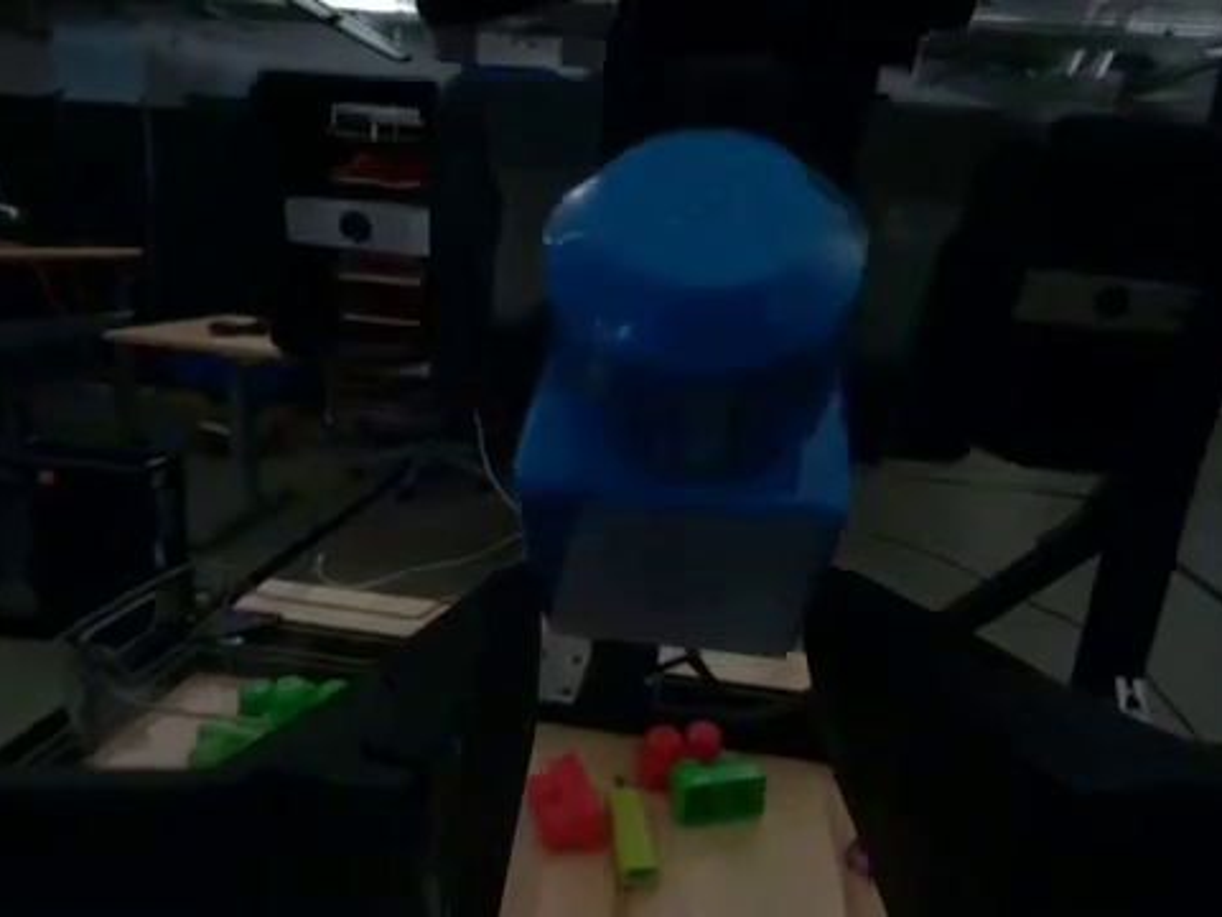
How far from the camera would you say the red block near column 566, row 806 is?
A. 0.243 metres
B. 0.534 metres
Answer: B
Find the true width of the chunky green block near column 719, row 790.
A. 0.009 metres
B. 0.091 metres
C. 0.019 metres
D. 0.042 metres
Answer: D
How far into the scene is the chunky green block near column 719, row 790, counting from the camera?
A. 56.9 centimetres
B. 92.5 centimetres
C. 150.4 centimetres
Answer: A
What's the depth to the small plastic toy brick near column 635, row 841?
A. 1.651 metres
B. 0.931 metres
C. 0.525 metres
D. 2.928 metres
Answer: C
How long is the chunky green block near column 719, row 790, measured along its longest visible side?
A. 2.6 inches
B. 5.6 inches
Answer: A
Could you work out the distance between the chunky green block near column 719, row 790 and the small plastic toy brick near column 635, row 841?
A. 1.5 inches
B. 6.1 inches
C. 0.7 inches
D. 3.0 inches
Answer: D
